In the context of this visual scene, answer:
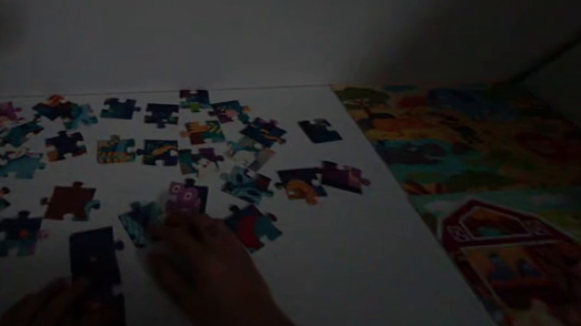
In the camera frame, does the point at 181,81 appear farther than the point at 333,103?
No

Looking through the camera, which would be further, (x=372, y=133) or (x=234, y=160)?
(x=372, y=133)

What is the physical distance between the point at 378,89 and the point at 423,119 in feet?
0.274

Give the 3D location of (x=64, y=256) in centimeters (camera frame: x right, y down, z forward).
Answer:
(-21.6, 12.7, 33.3)

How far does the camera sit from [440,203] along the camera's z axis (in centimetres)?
50.9

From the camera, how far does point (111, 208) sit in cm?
37.1

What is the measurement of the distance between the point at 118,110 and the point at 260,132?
0.203 meters

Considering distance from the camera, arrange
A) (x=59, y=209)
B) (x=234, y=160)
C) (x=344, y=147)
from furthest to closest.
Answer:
(x=344, y=147), (x=234, y=160), (x=59, y=209)

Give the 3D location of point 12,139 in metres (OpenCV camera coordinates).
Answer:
(-0.345, -0.024, 0.370)

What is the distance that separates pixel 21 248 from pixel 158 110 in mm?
267

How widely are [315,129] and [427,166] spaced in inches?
5.59

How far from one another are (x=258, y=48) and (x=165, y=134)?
9.64 inches

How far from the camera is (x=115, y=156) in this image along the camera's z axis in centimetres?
40.4

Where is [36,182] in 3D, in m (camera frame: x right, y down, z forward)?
(-0.283, 0.042, 0.356)

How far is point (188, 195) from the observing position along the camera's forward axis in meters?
0.410

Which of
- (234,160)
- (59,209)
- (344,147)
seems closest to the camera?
(59,209)

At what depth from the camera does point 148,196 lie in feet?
1.288

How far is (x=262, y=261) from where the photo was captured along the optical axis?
40.0 centimetres

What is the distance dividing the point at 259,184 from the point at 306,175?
0.064m

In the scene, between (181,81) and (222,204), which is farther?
(181,81)

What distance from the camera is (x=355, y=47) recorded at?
0.595m

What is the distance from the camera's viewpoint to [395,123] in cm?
57.5

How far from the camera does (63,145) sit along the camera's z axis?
38.8 cm
